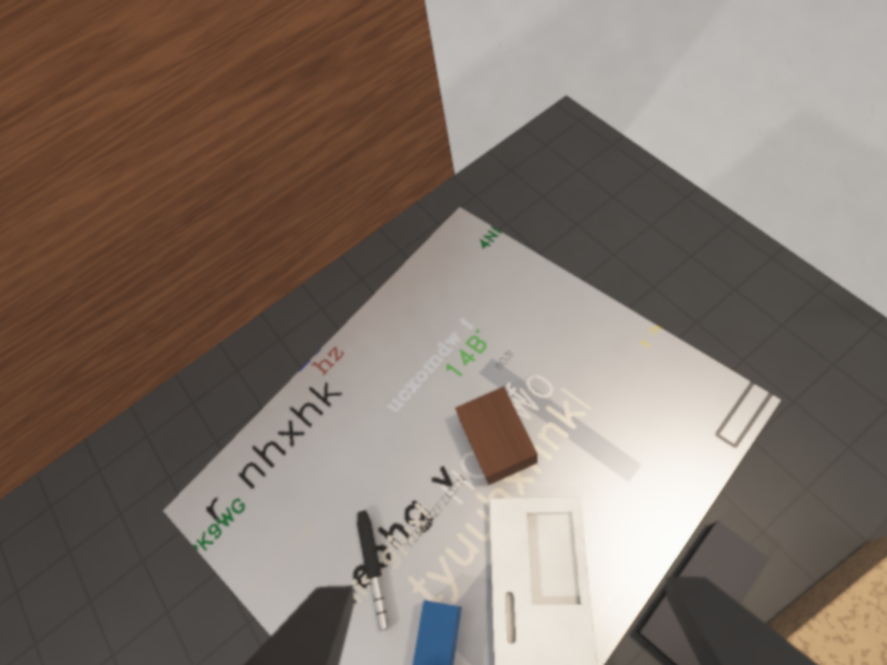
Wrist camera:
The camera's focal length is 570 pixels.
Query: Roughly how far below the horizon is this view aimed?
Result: 62°
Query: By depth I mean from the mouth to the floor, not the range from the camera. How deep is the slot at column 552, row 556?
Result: 0.7 centimeters
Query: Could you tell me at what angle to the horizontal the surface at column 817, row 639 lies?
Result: 0°
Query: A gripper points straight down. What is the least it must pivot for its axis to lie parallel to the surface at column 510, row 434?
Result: 90°
